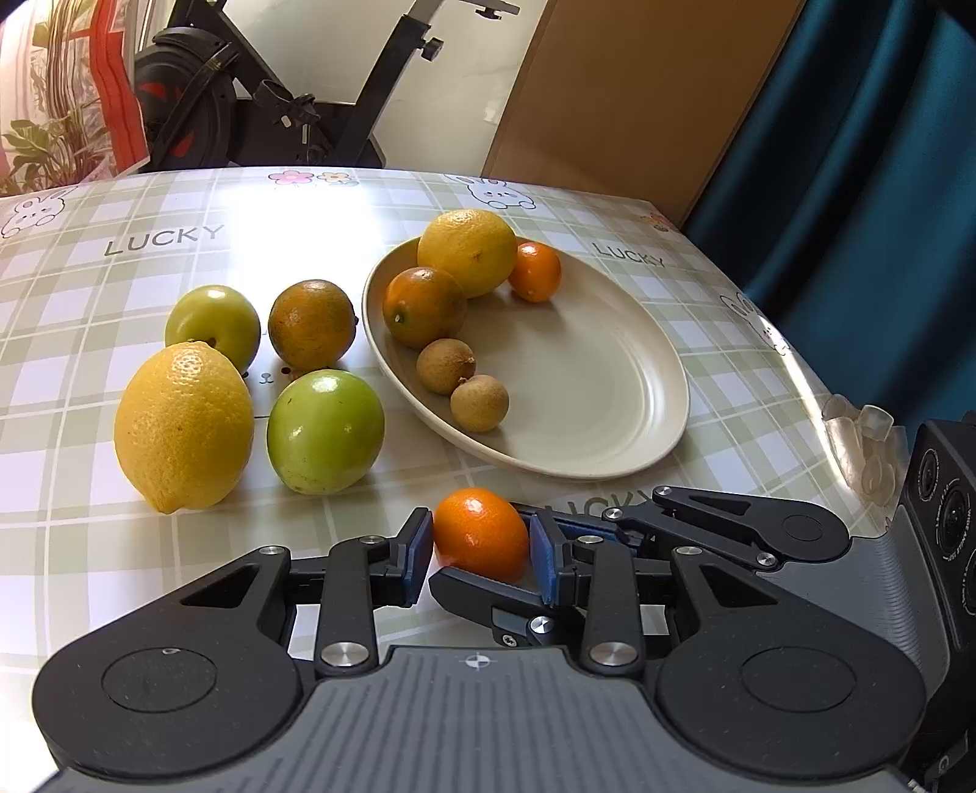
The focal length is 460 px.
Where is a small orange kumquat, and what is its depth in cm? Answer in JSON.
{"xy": [480, 534], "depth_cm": 14.3}
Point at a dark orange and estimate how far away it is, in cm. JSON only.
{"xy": [312, 324], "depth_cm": 18.7}
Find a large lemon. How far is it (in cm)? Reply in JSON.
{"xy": [183, 427], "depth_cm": 12.1}
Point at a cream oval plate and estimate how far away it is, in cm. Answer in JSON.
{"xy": [610, 391], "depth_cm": 26.3}
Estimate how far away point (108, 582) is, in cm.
12.0
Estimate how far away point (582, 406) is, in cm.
24.8
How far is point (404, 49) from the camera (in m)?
0.68
